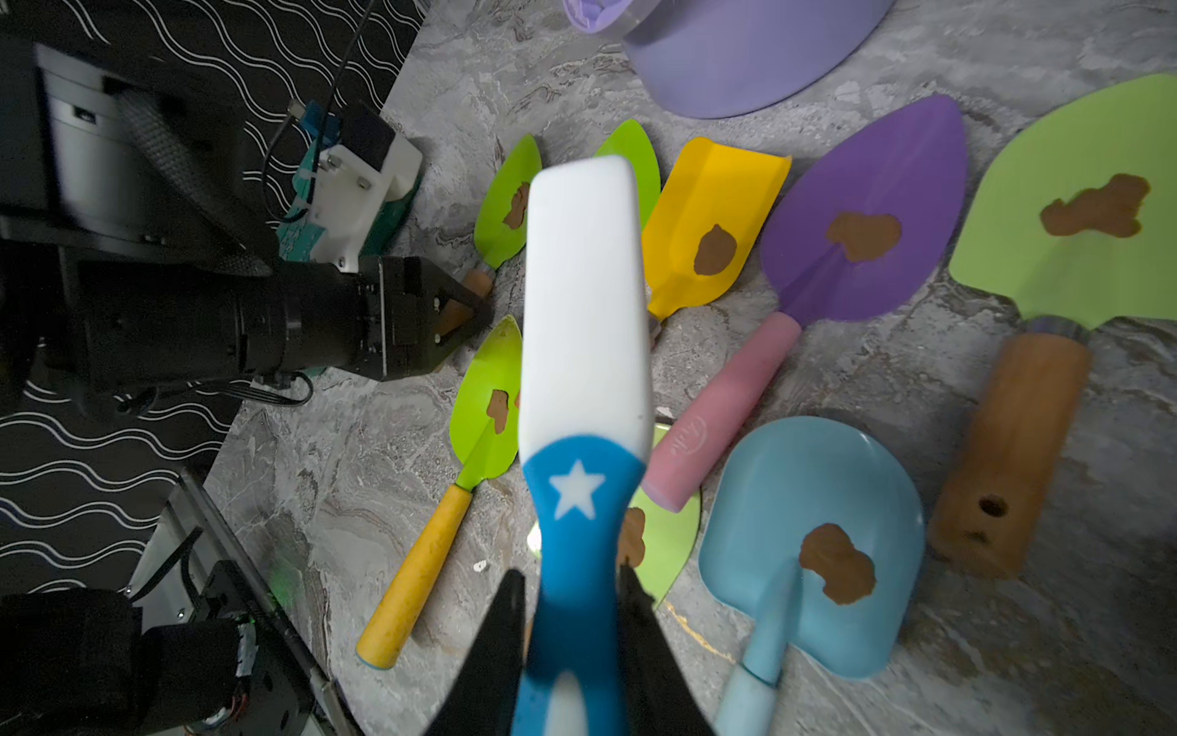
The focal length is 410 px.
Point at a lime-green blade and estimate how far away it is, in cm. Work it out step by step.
Pixel: (500, 226)
Edges: (493, 267), (520, 139)
Span in the image = sqrt((520 - 493)^2 + (267 - 139)^2) = 131 px
Real span: about 11.2 cm
Distance from the camera = focal length * real span / span in the image = 410 * 11.2 / 131 = 35.1 cm
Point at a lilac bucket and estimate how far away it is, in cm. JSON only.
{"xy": [721, 57], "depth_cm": 21.6}
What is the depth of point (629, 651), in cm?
6.8
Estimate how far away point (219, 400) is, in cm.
53.7
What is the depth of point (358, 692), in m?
0.277
